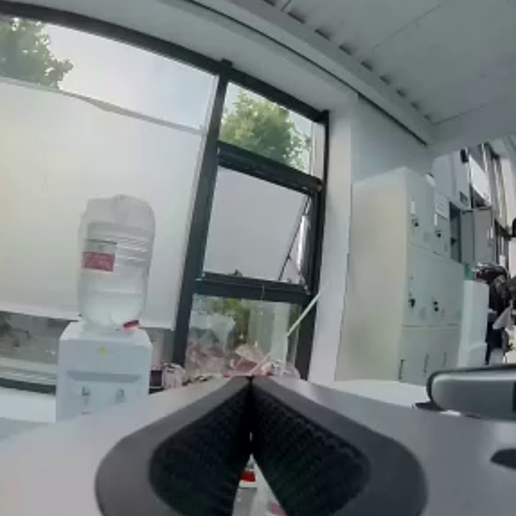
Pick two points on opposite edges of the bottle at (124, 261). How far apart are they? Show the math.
Actual size ≈ 23.1 cm
Endpoints: (81, 261), (150, 261)
Size in the image = 150 - 81 = 69 px
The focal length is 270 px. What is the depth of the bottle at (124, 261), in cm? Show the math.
Depth = focal length × actual size / size in the image = 270 × 23.1 / 69 = 90.4 cm
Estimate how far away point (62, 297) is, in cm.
121.9
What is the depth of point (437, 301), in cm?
146.4
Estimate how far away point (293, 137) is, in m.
2.043
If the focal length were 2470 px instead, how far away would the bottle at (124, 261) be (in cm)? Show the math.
Depth = focal length × actual size / size in the image = 2470 × 23.1 / 69 = 826.9 cm
